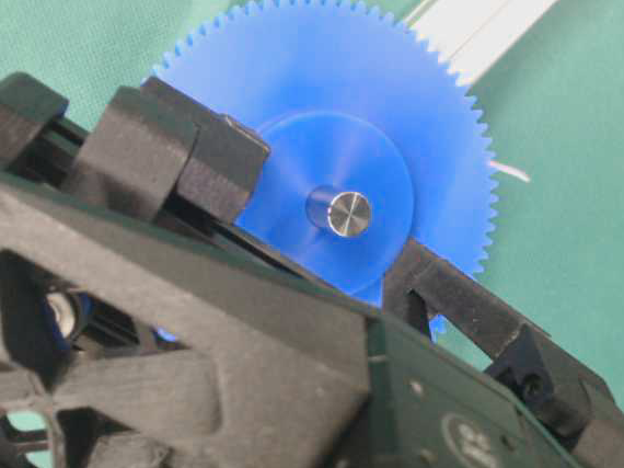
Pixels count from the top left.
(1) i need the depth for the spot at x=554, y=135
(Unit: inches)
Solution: 9.8 inches
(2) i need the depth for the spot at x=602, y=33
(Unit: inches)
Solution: 9.7 inches
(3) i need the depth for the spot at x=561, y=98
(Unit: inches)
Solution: 9.7 inches
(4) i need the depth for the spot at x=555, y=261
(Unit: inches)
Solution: 9.9 inches
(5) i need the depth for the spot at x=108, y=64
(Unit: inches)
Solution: 9.7 inches
